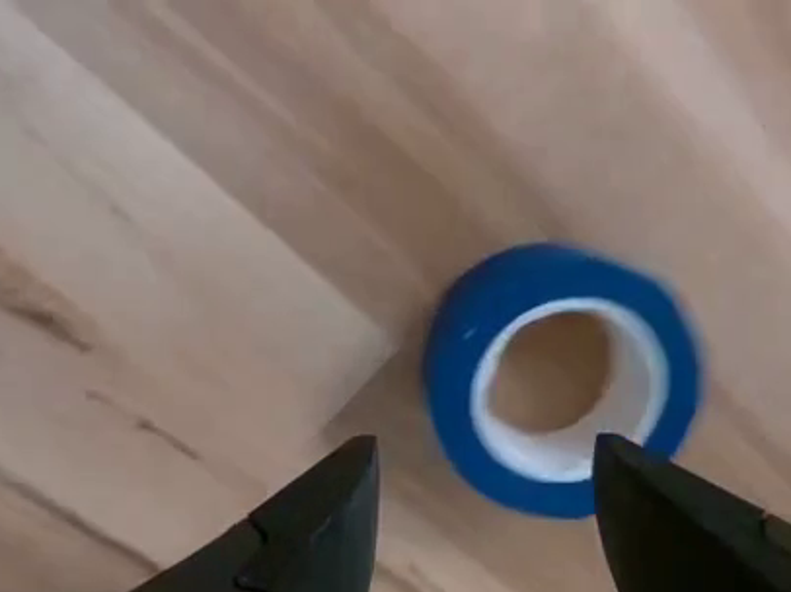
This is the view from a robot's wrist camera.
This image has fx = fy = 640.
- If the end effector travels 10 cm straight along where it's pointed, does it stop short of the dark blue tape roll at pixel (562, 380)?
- No
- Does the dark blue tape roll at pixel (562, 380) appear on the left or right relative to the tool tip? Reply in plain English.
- Right, no doubt.
